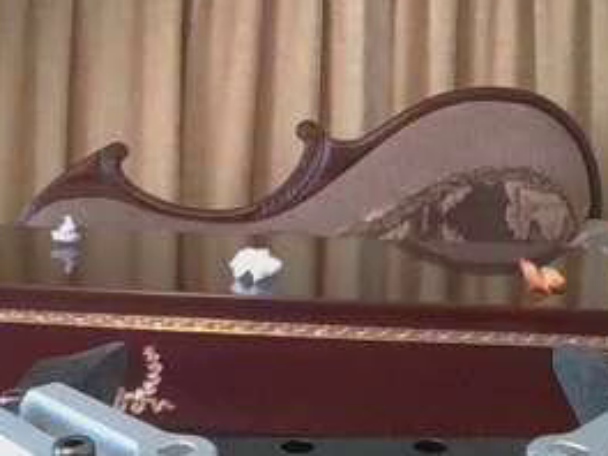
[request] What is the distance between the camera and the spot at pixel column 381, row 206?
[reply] Approximately 2.38 metres.
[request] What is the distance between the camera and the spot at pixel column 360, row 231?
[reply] Approximately 2.33 metres.
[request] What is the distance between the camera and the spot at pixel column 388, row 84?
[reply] Approximately 3.07 metres.
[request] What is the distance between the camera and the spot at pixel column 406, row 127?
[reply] Approximately 2.54 metres.
